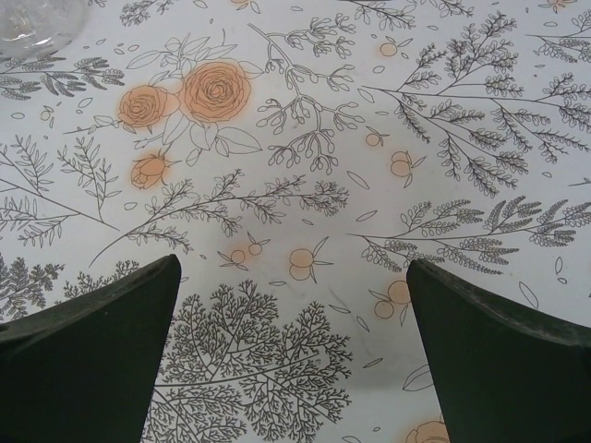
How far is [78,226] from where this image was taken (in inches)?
7.25

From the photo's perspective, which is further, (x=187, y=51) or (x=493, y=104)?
(x=187, y=51)

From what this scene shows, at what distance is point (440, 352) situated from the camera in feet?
0.385

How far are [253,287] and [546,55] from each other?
0.193 metres

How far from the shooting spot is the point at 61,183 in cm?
19.1

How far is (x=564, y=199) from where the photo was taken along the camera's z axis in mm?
169

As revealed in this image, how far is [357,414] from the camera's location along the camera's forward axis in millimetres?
153

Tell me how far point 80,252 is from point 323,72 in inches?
6.18

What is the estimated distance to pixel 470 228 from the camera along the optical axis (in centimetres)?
16.9

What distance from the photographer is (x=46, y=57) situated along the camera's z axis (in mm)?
214

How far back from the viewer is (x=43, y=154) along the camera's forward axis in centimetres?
19.7

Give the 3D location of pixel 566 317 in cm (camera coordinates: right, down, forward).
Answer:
(11.7, 4.2, 15.6)

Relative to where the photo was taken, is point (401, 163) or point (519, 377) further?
point (401, 163)

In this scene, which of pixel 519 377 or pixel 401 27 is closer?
pixel 519 377

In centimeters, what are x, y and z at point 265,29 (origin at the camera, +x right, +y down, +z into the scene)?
(-1.8, -11.0, 20.7)

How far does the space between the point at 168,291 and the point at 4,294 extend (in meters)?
0.105

